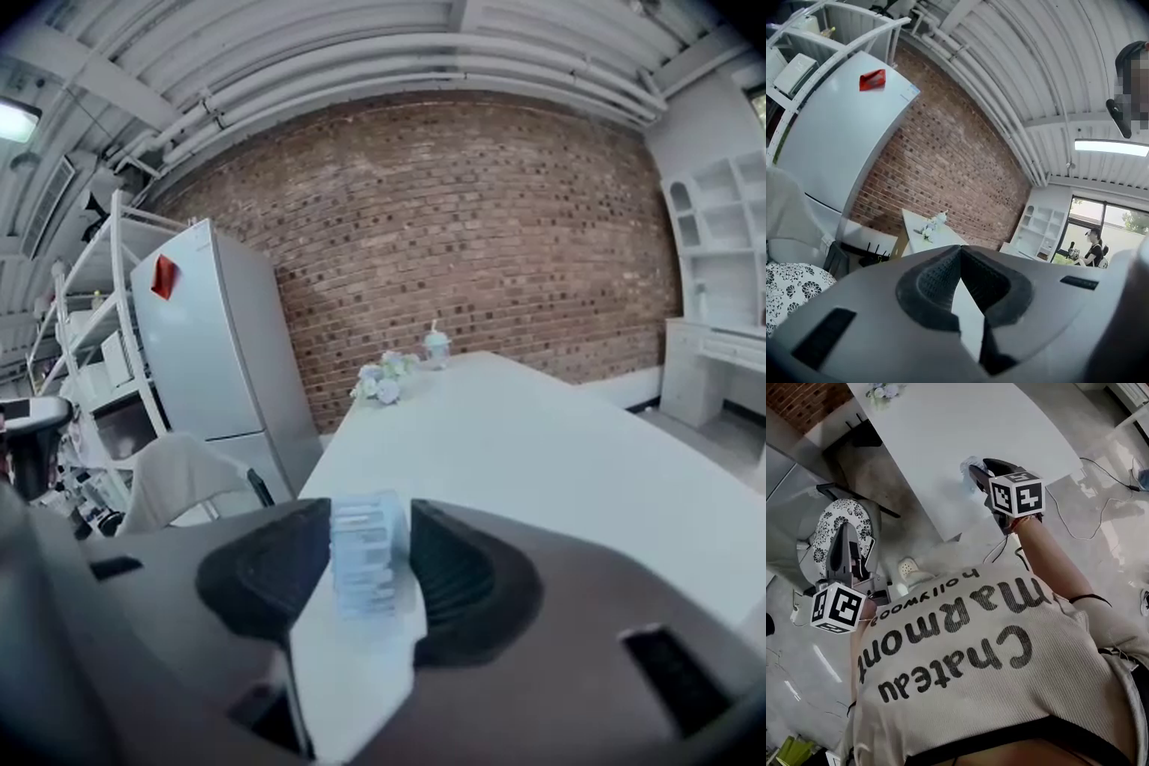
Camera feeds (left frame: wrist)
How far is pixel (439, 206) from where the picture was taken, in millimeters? 1091 mm
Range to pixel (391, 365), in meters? 0.627 m
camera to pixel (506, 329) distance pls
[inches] 49.4 in
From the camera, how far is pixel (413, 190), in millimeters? 1068 mm
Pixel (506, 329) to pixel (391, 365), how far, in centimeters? 99.3 cm
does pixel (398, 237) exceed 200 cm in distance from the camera no
